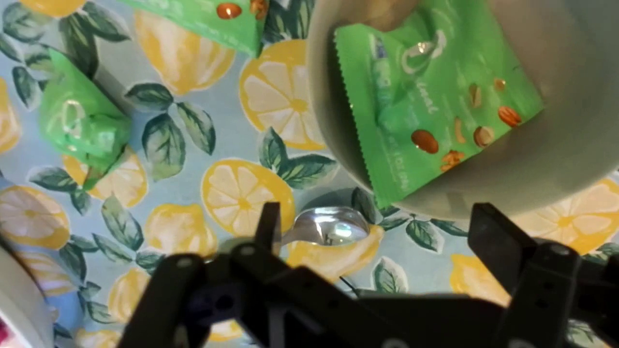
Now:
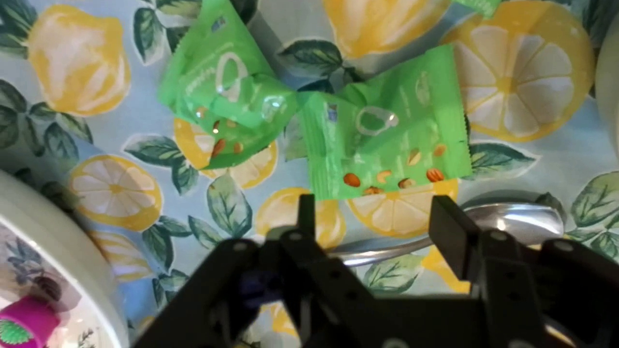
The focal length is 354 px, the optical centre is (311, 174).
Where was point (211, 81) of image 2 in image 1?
[59, 123]
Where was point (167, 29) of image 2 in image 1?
[38, 81]
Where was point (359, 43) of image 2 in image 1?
[181, 83]
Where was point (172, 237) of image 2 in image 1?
[84, 252]
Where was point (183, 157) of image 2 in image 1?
[75, 184]
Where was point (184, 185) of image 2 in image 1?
[82, 207]
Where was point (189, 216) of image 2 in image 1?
[93, 234]
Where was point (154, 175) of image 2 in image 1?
[57, 200]
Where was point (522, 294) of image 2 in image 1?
on the gripper
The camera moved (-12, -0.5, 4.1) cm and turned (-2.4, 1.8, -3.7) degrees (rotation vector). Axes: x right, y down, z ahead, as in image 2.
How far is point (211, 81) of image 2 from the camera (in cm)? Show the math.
Match in image 1: (59, 123)
Lens distortion: small
Without the rotation = (59, 123) rotated by (2.4, -1.8, 3.7) degrees = (44, 89)
Parallax in x = 44 - 211 = -167 px
Pixels from centre = 44 - 311 = -267 px
Depth = (focal length * move right - pixels from centre * move ahead) / parallax = (354 * (-12) - (-267) * 4.1) / (-167) = (-4248 - (-1094.7)) / (-167) = -3153.3 / (-167) = 18.9 cm
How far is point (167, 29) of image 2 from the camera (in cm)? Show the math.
Match in image 1: (38, 81)
Lens distortion: small
Without the rotation = (38, 81) rotated by (2.4, -1.8, 3.7) degrees = (23, 44)
Parallax in x = 23 - 167 = -144 px
Pixels from centre = 23 - 311 = -288 px
Depth = (focal length * move right - pixels from centre * move ahead) / parallax = (354 * (-12) - (-288) * 4.1) / (-144) = (-4248 - (-1180.8)) / (-144) = -3067.2 / (-144) = 21.3 cm
